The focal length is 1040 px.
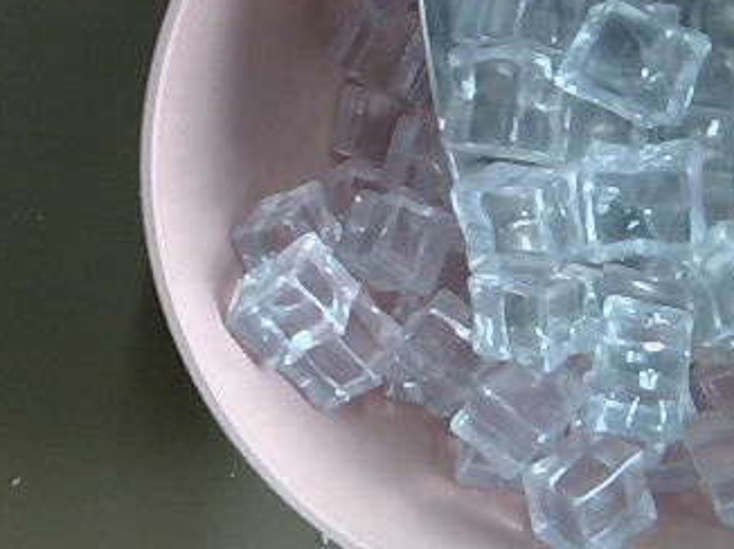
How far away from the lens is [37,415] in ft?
1.092

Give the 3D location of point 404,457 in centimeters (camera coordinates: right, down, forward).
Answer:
(1.0, 4.9, 28.4)

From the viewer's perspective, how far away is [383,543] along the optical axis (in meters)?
0.244

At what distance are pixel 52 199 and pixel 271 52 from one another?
0.311 ft

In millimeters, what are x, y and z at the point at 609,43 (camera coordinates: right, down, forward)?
(52, -50, 224)

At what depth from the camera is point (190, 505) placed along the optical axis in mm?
339

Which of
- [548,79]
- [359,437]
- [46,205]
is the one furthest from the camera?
[46,205]

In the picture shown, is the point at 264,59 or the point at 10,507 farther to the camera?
the point at 10,507

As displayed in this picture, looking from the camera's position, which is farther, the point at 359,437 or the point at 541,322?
the point at 359,437

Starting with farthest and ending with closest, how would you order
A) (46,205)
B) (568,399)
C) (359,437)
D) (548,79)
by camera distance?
(46,205)
(359,437)
(568,399)
(548,79)

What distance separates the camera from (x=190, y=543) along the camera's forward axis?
0.341 meters

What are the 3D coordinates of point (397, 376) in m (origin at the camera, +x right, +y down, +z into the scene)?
(0.008, 0.027, 0.281)

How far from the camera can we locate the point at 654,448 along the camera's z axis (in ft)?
0.859

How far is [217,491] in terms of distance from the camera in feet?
1.111

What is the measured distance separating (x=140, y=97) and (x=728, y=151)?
0.572 feet

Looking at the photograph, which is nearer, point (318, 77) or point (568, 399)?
point (568, 399)

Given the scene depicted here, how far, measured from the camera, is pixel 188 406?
0.334m

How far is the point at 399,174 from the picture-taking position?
0.284m

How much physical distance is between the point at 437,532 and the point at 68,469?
5.32 inches

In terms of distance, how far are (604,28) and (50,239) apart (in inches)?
7.33

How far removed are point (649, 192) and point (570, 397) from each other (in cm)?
5.4

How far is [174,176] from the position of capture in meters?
0.236

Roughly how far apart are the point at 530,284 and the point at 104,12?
161 mm
